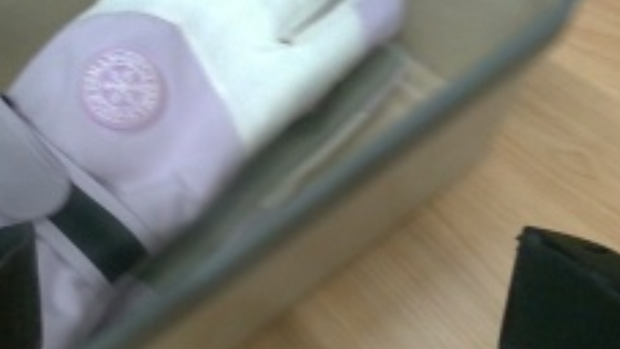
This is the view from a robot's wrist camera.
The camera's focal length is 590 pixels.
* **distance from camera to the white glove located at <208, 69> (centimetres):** 21.8
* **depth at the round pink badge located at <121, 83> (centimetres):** 20.7
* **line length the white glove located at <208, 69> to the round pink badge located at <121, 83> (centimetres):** 3.2
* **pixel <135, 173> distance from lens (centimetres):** 20.2
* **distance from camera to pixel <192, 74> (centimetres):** 21.7
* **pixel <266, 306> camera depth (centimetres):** 21.1
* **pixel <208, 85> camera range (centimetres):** 21.6
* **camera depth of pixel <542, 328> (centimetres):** 9.1
